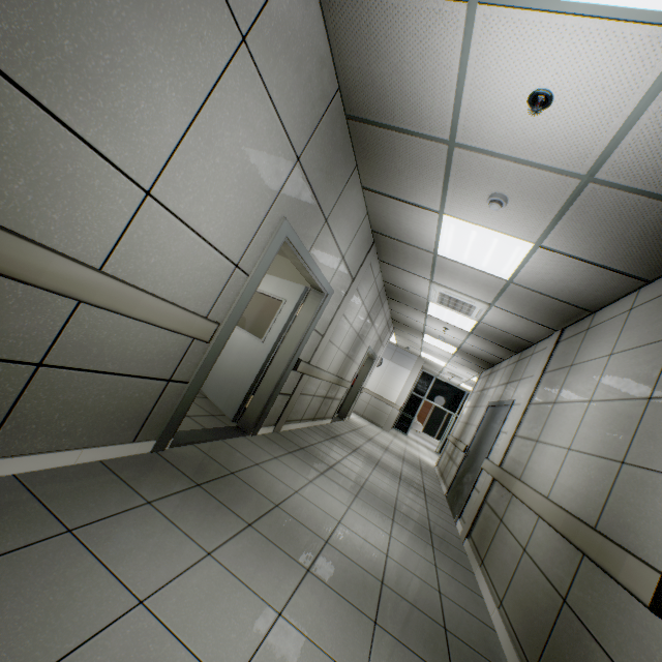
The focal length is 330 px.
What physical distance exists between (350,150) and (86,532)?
3.56m

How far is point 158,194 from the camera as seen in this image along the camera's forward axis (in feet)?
5.80

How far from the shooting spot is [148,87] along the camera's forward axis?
1.50m

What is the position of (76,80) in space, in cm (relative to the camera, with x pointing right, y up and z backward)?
(-98, 97, -127)

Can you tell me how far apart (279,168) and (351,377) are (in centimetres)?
625

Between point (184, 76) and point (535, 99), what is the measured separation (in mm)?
2021

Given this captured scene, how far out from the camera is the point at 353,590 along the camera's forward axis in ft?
7.38

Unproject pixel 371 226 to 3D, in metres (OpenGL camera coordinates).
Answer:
(0.58, 1.50, -4.72)

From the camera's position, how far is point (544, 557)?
2.59 m

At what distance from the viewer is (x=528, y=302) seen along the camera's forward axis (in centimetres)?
452

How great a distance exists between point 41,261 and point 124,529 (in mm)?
1389

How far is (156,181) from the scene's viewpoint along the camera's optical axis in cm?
173

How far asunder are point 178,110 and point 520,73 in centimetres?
194

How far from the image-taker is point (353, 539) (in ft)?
9.69

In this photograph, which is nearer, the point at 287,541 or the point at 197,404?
the point at 287,541

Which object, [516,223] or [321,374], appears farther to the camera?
[321,374]

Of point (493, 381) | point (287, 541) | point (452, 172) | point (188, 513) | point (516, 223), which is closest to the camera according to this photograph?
point (188, 513)

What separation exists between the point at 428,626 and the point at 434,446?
1853cm

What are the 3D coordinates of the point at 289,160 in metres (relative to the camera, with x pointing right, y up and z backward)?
(-0.33, 1.33, -2.58)

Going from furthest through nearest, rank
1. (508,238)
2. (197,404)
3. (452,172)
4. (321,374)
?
1. (321,374)
2. (197,404)
3. (508,238)
4. (452,172)

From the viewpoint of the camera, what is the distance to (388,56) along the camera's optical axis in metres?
2.24

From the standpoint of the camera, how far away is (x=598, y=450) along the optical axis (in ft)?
8.45

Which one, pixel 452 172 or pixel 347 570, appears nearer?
pixel 347 570
